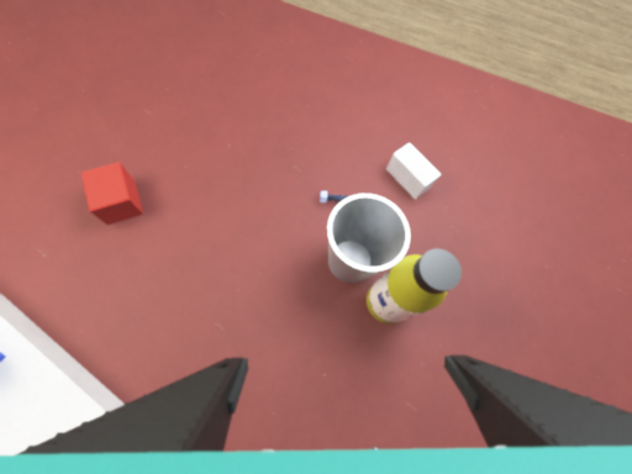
Where do I need to move, side to side and up and down, to be pointing at the block at (412, 170), in inches?
Answer:
4.0 in right, then 2.1 in up.
Please report the up or down distance, in the wrist camera image, between the gripper's pointing line and the block at (111, 194). I need it in inches.
Answer:
1.2 in up.
Which do the jaws come closer to, the bottle at (414, 285) or the bolt at (332, 198)?
Answer:
The bottle.
Find the left/right offset of the cup at (365, 237) relative to the tips of the gripper. I need it in inches.
Answer:
1.8 in right.
Does the hand's line of travel pass the point at (342, 217) at a distance of 1.4 in or less?
Answer:
Yes.
Quick sanity check: is the point at (372, 345) closer than 15 in to the end effector tips?
Answer:
Yes.
